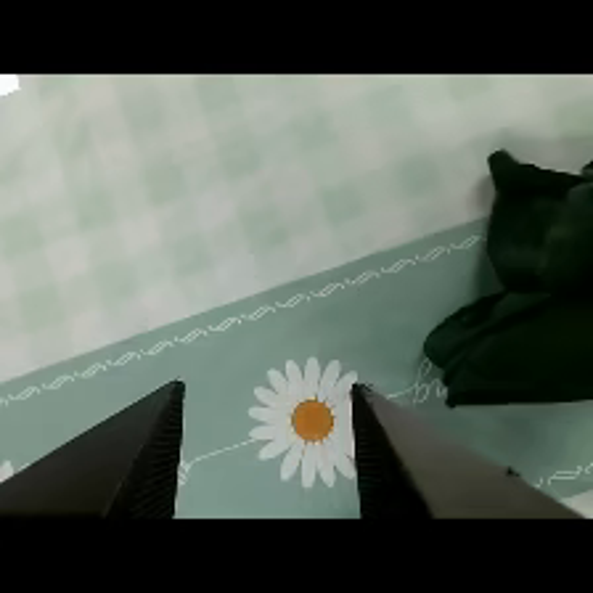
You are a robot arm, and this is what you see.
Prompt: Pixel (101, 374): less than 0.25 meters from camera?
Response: no

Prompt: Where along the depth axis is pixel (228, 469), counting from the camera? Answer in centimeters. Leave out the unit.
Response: 58.9

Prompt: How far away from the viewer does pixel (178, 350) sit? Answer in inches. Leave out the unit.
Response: 23.9

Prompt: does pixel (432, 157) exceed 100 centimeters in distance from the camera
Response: no

